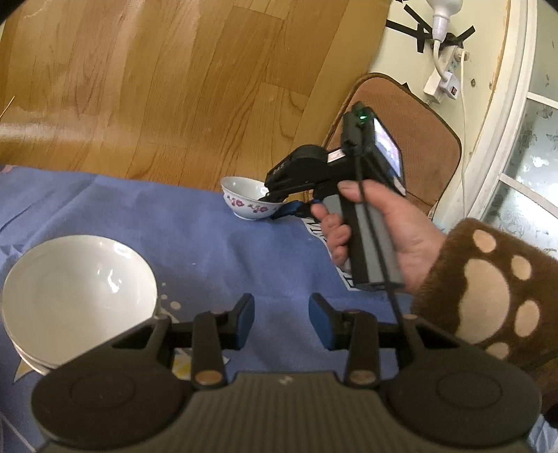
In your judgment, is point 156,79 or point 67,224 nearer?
point 67,224

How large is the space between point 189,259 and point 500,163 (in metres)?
0.765

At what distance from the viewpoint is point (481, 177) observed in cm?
55.6

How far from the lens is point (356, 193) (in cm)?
21.5

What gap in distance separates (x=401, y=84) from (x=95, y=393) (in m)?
0.584

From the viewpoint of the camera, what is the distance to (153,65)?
0.303 meters

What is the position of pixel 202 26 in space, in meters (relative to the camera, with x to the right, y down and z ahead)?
(-0.129, -0.332, 0.288)

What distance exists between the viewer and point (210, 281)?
0.658ft

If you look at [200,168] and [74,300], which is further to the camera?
[200,168]

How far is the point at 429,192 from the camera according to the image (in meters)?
0.560

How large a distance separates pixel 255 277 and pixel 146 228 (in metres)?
0.122

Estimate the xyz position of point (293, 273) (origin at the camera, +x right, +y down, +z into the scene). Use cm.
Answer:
(0.7, 3.3, 25.0)

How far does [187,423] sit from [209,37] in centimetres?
45.0

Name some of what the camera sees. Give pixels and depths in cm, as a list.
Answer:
- brown cushioned chair [427,142]: 47.8 cm
- wooden floor [157,87]: 32.5 cm
- power strip [435,86]: 39.4 cm
- blue tablecloth [195,244]: 24.1 cm

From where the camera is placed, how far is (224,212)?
1.068 ft

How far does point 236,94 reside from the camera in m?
0.370

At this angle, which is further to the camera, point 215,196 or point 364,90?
point 364,90

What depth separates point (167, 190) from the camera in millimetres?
329
